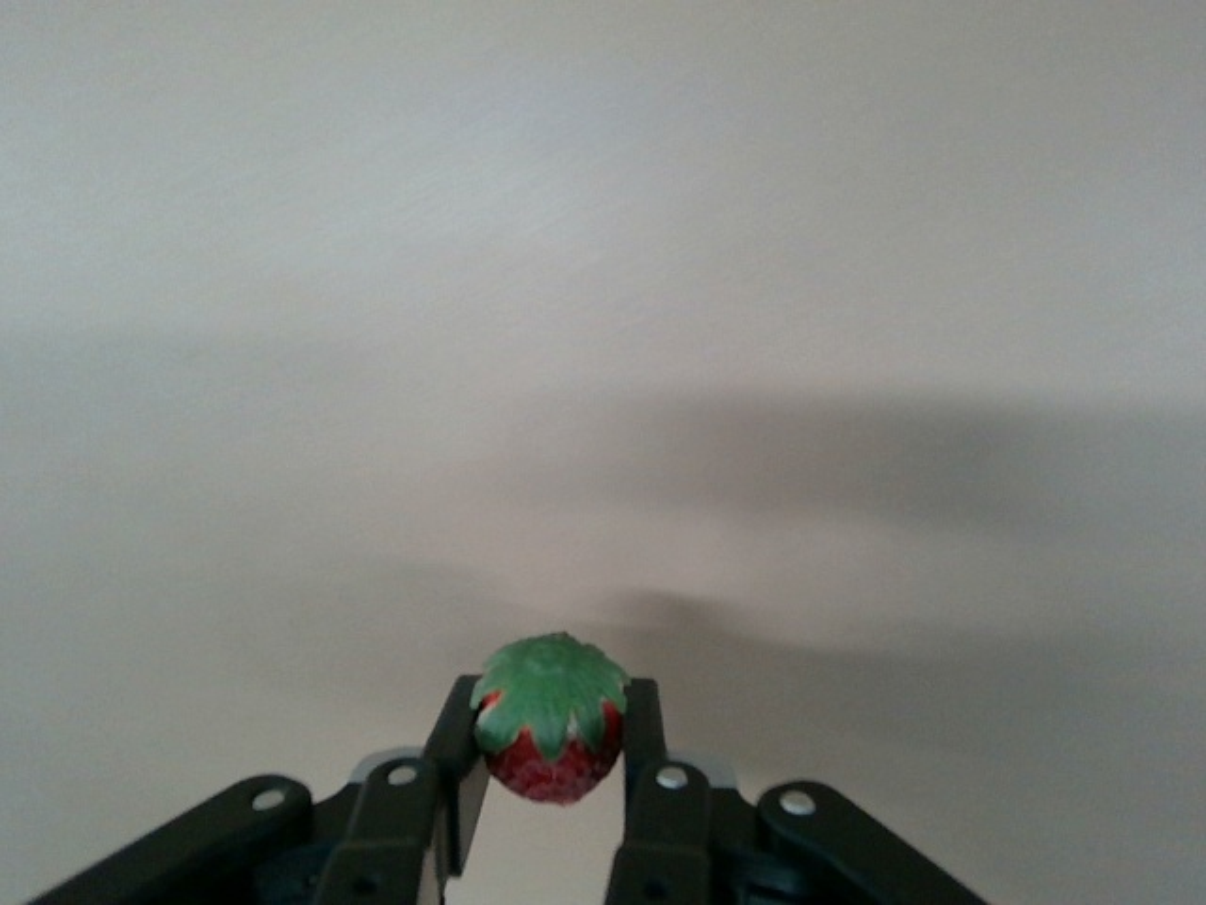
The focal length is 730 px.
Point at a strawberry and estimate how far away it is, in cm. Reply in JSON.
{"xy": [547, 702], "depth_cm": 13.1}
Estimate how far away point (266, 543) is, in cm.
22.2
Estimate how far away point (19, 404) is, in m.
0.23
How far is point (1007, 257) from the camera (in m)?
0.17
